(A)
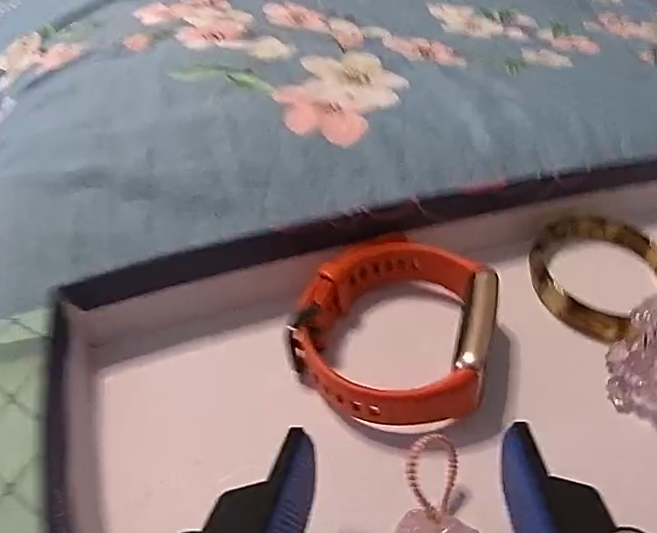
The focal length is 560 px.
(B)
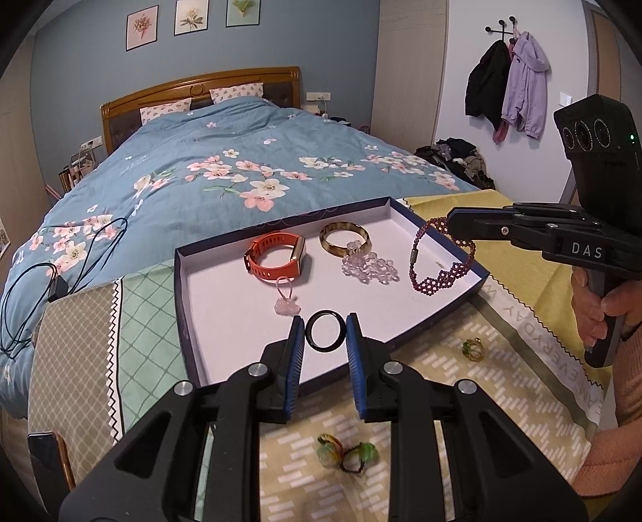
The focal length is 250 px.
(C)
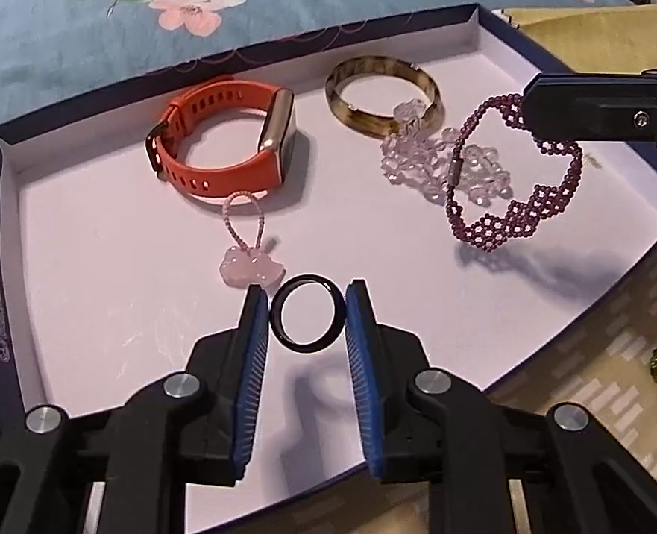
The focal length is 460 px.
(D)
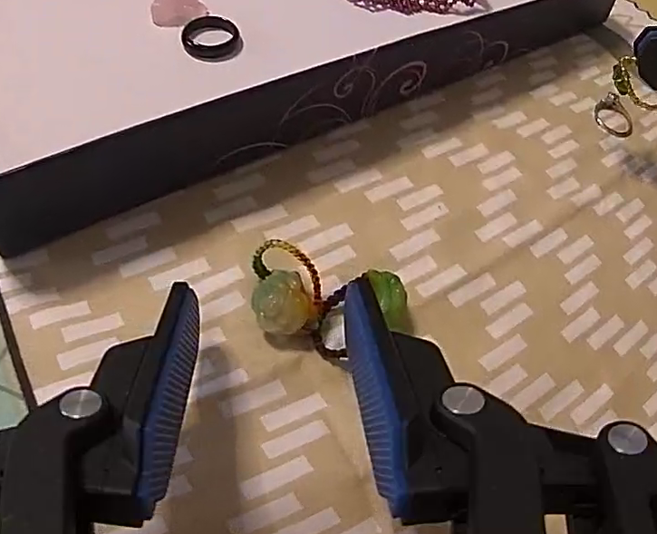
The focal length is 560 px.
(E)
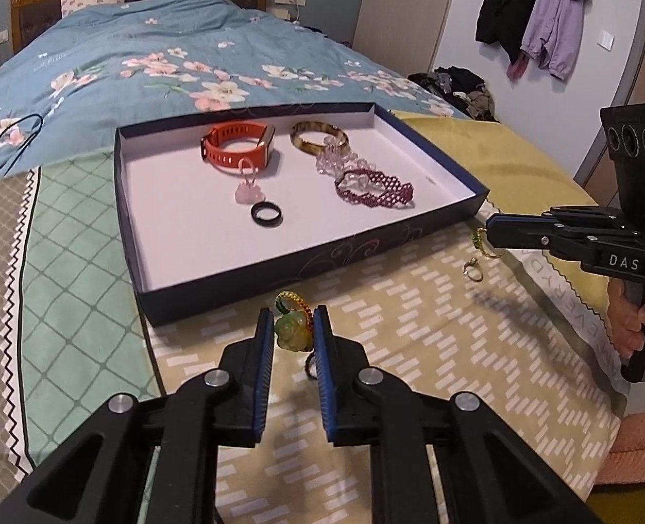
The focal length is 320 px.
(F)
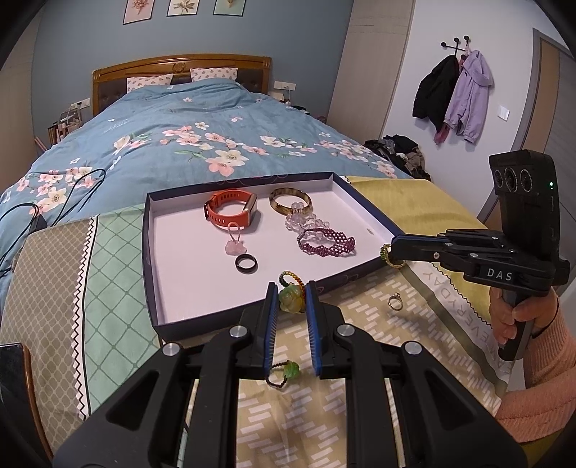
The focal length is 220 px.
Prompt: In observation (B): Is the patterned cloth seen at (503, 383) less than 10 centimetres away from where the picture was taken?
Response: nope

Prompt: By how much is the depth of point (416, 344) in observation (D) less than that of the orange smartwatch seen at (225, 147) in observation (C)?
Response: 10.4 centimetres

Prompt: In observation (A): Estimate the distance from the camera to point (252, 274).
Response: roughly 19.1 centimetres

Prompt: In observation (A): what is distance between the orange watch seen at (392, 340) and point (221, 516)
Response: roughly 10.9 centimetres

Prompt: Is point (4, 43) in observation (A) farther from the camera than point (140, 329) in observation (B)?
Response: yep

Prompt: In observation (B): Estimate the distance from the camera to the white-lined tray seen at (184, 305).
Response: roughly 20.5 centimetres

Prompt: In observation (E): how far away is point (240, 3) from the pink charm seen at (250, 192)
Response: roughly 215.9 centimetres

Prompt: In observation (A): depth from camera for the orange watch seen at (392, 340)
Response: roughly 18.8 centimetres

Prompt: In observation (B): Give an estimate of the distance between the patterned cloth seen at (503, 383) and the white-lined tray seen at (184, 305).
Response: roughly 31.0 centimetres

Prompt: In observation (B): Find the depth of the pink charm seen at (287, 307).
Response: roughly 22.0 centimetres

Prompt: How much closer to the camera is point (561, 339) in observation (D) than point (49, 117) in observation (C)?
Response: 2.5 centimetres

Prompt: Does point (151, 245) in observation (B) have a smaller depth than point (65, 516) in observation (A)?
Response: nope

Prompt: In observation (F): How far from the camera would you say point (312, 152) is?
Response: roughly 78.8 centimetres

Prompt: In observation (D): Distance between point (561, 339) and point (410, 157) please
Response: roughly 7.7 centimetres

